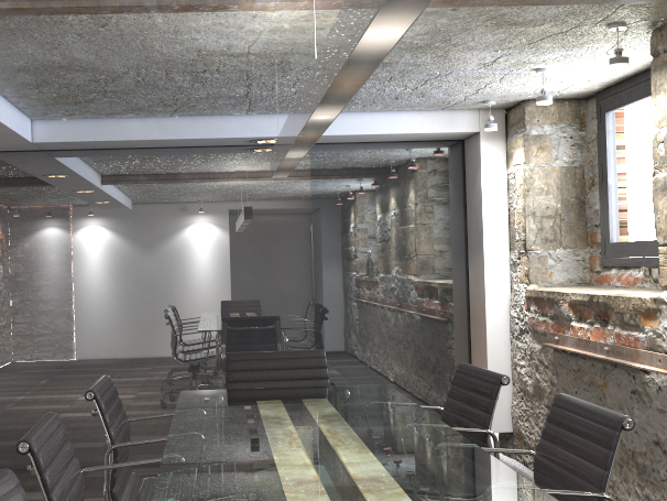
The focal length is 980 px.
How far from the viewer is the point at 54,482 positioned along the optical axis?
7.90ft

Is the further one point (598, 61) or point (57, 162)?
point (57, 162)

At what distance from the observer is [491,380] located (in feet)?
11.6

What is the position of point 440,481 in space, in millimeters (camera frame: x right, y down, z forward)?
(259, 562, 2402)

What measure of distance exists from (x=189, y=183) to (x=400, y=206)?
136 centimetres

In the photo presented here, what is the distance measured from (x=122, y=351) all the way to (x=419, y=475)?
3959 mm

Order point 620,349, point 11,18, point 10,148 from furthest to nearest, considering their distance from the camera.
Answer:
point 10,148 → point 620,349 → point 11,18

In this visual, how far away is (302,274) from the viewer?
247 inches

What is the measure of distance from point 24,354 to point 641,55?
3.97 metres

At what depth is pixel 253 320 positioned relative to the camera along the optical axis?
6.22 m

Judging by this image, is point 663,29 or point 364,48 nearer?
point 364,48

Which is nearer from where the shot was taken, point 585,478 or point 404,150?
point 585,478

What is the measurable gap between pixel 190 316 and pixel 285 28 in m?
2.85

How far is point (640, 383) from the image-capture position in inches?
167

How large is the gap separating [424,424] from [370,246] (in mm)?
3117

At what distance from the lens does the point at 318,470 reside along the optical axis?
254cm

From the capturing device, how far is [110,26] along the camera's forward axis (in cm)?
358

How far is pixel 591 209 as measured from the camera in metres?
5.70

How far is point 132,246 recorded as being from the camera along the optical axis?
20.1 ft

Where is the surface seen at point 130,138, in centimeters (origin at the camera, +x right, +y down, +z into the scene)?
(-121, -67, 574)

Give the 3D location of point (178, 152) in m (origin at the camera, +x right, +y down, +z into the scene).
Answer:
(-0.99, -0.63, 6.18)

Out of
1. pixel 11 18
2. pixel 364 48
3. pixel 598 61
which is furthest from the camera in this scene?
pixel 598 61

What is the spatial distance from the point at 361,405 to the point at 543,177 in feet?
8.19
